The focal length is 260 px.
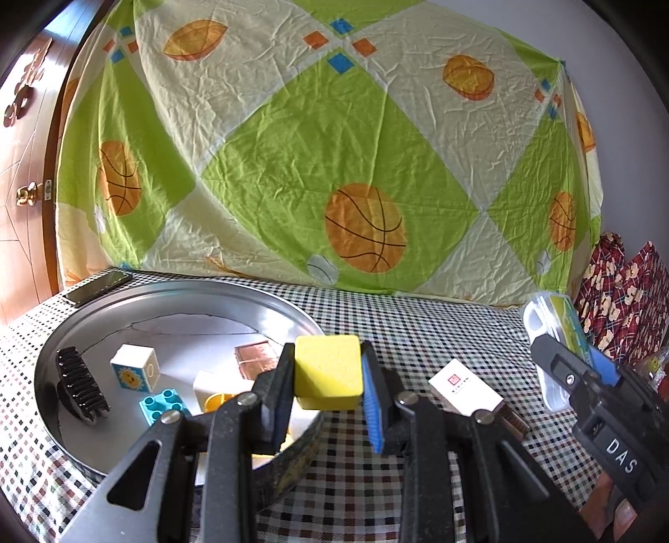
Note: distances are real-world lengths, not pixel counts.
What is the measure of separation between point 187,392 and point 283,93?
449mm

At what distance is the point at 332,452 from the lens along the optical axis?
0.557ft

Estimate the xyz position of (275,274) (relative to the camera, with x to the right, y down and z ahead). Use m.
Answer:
(-0.099, -0.021, 0.485)

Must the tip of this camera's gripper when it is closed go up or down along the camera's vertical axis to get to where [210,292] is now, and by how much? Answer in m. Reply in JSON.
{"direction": "up", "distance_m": 0.027}

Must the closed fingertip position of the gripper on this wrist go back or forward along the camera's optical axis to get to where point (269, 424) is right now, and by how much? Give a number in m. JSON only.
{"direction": "back", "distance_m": 0.060}

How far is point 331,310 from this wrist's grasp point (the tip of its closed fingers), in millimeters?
286

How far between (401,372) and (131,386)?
290 millimetres

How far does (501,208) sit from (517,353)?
0.973ft

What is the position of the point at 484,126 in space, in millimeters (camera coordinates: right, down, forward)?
(319, -323, 369)

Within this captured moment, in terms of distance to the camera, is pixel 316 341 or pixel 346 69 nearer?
pixel 316 341

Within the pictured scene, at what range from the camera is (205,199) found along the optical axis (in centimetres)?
41.4

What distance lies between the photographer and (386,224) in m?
0.434

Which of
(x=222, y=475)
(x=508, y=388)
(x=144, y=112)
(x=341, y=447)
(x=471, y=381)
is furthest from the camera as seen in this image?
(x=144, y=112)

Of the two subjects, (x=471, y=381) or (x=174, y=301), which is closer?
(x=471, y=381)

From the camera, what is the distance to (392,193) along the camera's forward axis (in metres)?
0.414

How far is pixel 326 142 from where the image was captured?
375 millimetres

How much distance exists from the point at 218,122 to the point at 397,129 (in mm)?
310

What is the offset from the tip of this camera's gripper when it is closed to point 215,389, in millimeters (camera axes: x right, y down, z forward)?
(-82, 41, 33)

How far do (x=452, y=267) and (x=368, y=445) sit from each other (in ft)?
1.328

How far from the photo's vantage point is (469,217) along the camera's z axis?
1.429 feet

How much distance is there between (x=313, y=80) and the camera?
33.2cm

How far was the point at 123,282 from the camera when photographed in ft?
1.256

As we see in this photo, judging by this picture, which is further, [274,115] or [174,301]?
[274,115]

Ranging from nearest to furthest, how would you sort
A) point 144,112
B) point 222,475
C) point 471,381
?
1. point 222,475
2. point 471,381
3. point 144,112

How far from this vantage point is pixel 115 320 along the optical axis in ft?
0.733

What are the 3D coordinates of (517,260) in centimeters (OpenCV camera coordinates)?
(43.9, -6.0, 47.1)

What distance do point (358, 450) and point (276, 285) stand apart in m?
0.353
